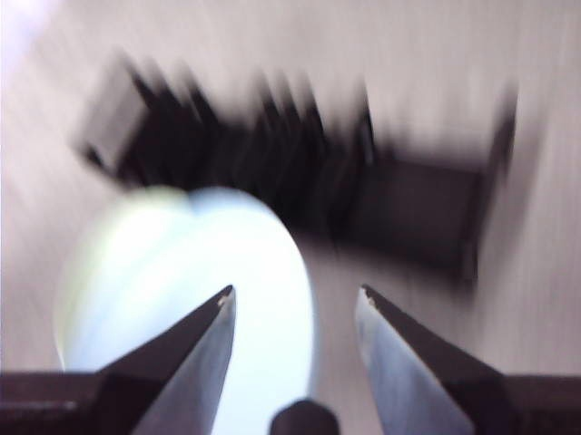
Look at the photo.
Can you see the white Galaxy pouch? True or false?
False
From this vantage point, how far off is the rack near (300, 172)? (Use 'n/a' if it's out of view.)
375 mm
Would you say the surface at (17, 281) sits under 800 mm away from the camera? True or false?
True
